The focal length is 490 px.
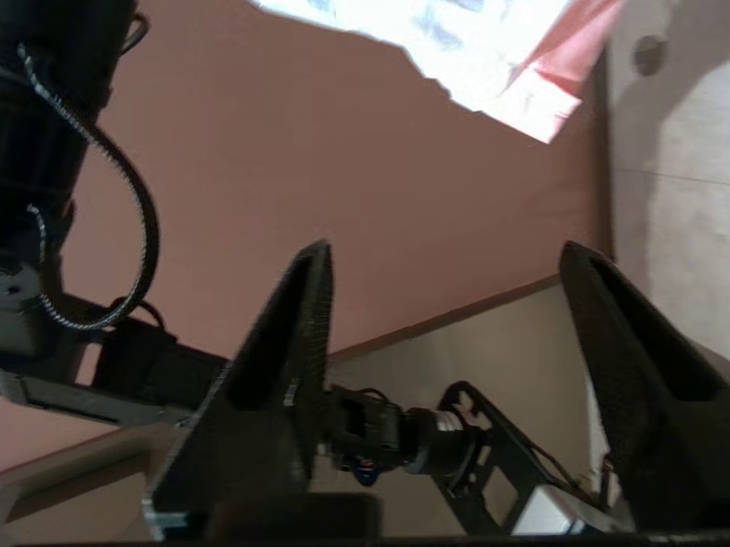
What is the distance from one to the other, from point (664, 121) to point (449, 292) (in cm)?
43.6

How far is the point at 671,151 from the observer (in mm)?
730

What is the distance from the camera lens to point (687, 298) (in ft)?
2.578

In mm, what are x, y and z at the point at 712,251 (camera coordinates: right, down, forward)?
(535, -34, 713)

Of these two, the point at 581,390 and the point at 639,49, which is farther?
the point at 581,390

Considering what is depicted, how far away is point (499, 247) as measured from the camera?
85.1 cm

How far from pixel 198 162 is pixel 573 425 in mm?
974

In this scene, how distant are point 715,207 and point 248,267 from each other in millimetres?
695

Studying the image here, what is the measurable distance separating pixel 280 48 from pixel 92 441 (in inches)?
23.87

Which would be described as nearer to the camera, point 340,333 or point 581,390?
point 340,333

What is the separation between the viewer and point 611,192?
0.886 m

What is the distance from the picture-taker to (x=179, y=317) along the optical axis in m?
0.719

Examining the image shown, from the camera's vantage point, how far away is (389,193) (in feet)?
2.476

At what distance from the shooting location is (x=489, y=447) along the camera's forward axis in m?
0.636

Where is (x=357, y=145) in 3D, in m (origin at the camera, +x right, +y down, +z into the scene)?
(-0.012, -0.186, 0.717)

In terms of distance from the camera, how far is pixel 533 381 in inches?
40.14

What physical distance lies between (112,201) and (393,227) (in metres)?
0.383

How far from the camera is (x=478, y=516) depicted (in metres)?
0.614

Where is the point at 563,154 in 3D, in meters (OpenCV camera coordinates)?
(0.344, -0.209, 0.833)

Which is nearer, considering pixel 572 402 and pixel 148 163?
pixel 148 163

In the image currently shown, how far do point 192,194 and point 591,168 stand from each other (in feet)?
2.196
